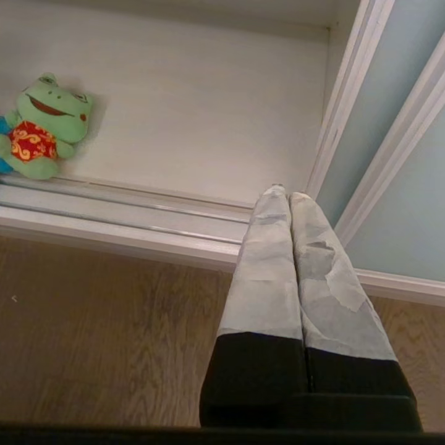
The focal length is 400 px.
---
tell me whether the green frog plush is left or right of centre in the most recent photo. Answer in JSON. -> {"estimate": "left"}
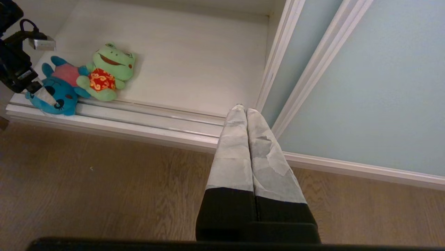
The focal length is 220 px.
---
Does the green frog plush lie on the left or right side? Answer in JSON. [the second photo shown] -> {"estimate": "left"}
